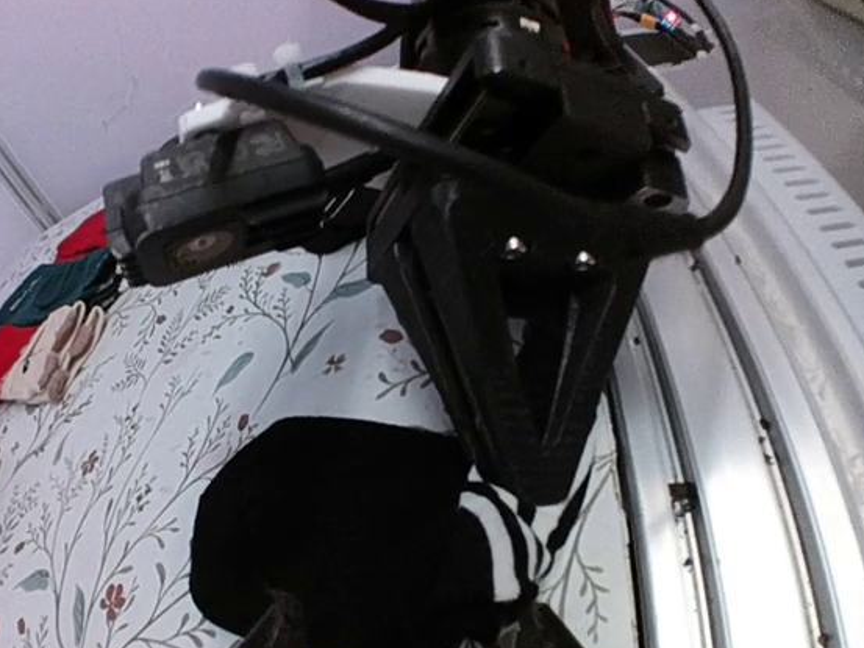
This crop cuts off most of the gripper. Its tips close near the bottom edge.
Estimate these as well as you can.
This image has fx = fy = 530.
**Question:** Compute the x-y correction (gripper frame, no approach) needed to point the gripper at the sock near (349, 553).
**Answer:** left 18 millimetres, down 28 millimetres

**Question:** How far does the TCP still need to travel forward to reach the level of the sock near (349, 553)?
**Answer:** approx. 47 millimetres

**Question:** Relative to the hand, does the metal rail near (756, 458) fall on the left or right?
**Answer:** right

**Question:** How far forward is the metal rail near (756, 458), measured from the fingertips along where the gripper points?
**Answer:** approx. 39 millimetres

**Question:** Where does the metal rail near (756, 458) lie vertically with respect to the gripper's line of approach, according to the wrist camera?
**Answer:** up 8 millimetres

